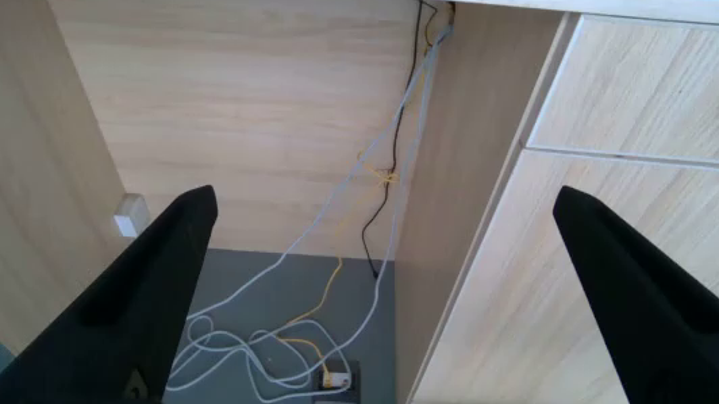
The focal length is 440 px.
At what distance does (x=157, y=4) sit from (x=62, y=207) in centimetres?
45.6

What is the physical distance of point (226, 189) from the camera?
118.2cm

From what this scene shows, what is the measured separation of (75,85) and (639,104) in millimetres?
1018

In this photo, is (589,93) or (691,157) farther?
(691,157)

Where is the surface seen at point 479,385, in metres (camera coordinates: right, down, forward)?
(0.214, 0.330, 0.800)

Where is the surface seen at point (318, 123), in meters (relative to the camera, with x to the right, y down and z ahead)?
(-0.090, -0.170, 1.016)

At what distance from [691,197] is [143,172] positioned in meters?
1.119

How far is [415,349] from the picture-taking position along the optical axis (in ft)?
2.806

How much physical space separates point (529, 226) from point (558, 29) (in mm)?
213

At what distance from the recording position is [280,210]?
1219 millimetres

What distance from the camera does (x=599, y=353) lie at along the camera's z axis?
2.256 feet

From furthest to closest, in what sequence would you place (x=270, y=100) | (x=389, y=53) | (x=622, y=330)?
1. (x=270, y=100)
2. (x=389, y=53)
3. (x=622, y=330)

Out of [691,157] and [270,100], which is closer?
[691,157]

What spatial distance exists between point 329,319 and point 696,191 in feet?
3.013

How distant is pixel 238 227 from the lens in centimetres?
128.0

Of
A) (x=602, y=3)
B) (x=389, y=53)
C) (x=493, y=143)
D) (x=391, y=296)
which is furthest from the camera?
(x=391, y=296)

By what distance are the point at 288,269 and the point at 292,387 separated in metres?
0.337

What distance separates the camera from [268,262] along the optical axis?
4.304 feet

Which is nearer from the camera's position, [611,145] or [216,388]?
[611,145]

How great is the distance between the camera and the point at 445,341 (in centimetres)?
69.2

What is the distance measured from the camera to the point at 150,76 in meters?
0.958

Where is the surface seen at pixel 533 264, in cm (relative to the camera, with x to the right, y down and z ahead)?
(20.8, 7.5, 54.0)

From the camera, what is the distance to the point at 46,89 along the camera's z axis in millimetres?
873
